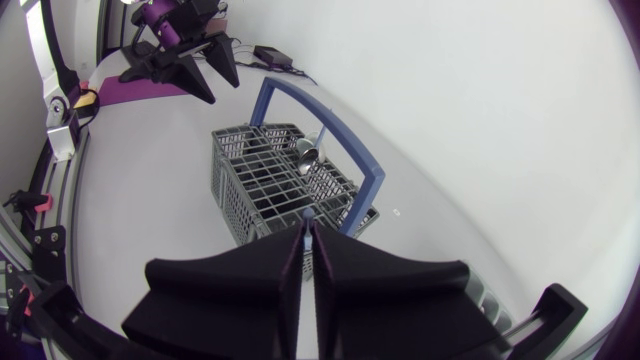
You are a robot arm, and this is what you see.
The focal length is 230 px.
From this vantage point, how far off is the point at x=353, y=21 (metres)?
0.784 metres.
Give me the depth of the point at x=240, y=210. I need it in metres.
0.263 metres.
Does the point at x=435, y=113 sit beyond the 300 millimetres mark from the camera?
Yes.
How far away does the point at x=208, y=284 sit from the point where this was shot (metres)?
0.037 metres.
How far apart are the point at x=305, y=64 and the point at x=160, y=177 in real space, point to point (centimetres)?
93.2 centimetres.
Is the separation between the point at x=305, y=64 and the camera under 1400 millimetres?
Yes.
